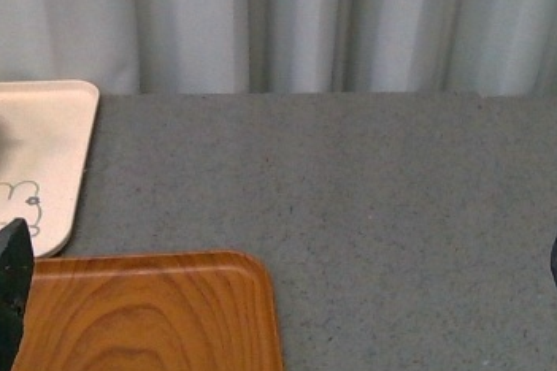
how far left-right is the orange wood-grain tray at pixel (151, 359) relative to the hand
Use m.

left by 0.06 metres

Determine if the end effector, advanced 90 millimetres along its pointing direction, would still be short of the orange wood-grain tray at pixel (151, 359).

yes

